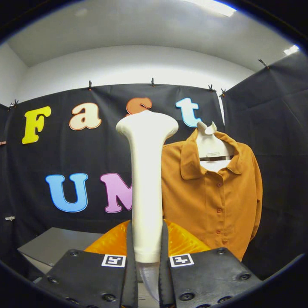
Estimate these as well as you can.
(1) Estimate depth: the steamer located at <145, 188>. Measure in centimetres. Format: JSON
Solution: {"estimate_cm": 12.7}
(2) Is the spot at pixel <150, 245> nearer to the camera than the spot at pixel <158, 147>, or the other way round? Format: JSON
Solution: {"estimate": "spot at pixel <150, 245>"}
(3) Checking: how far is the spot at pixel <126, 79> from the steamer located at <145, 188>? Measure in centimetres. Format: JSON
Solution: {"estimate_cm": 119.2}
